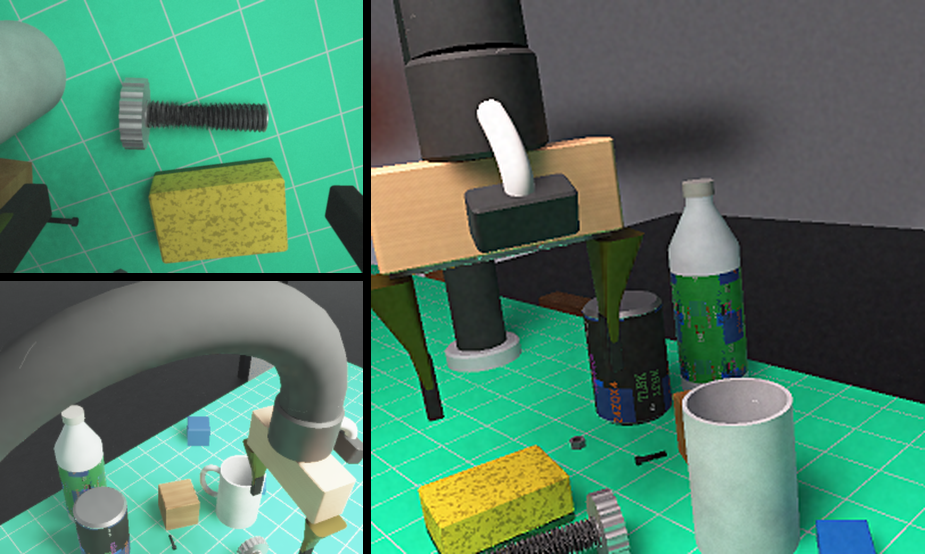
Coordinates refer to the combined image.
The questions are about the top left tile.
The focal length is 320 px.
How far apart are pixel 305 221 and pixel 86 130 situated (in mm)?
194

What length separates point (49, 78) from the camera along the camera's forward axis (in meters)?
0.207

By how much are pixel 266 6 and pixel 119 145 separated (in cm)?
14.5

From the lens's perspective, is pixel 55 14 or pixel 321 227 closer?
pixel 55 14

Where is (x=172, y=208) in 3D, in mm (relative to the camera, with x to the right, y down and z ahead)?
(-6, 50, 228)

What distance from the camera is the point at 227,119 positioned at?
211 millimetres

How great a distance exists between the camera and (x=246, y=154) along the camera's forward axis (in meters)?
0.252

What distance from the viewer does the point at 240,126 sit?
21.1 centimetres

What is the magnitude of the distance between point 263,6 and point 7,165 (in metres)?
0.219

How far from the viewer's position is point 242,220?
229mm

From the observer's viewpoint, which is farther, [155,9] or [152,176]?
[152,176]

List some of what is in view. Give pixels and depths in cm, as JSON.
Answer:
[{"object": "bolt", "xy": [166, 115], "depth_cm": 21.0}, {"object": "sponge", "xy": [220, 210], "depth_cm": 22.7}]

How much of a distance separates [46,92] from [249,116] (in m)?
0.130

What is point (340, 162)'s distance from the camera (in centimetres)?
25.2

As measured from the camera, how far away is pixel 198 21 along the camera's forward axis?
0.219 metres

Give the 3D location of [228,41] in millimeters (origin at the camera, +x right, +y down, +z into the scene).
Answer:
(32, -65, 223)

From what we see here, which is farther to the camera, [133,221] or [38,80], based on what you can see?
[133,221]

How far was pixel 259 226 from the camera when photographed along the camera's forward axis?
231 millimetres
